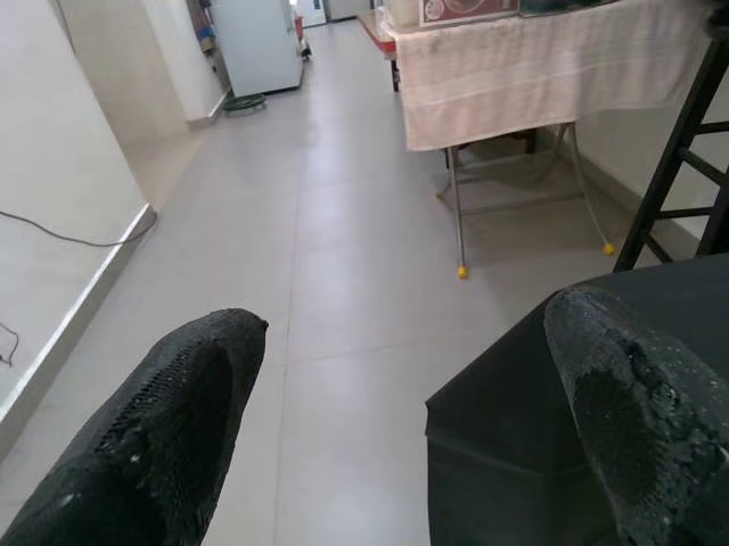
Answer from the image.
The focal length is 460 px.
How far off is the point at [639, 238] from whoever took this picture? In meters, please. 1.054 m
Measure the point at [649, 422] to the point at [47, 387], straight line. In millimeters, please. 1474 mm
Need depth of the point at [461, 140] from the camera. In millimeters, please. 970 mm
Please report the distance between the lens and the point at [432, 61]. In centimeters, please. 88.2 cm
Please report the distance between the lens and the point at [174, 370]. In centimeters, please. 7.0 cm
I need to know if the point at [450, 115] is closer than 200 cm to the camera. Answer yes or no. yes
